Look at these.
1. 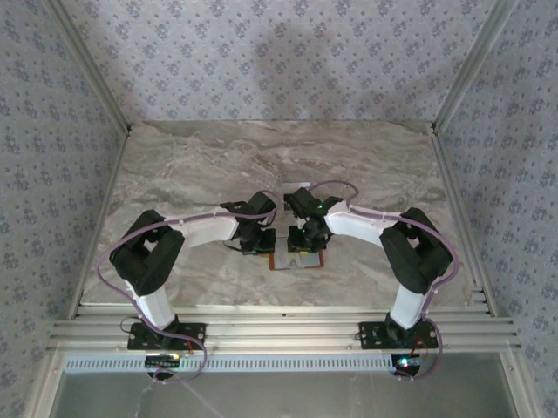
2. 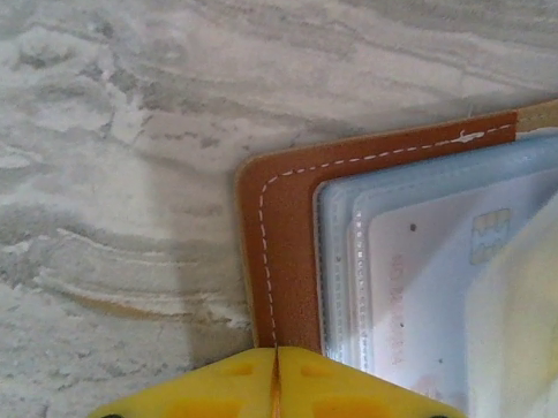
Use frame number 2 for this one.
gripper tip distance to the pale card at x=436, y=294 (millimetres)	37
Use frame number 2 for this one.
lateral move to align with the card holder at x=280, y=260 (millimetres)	1 right
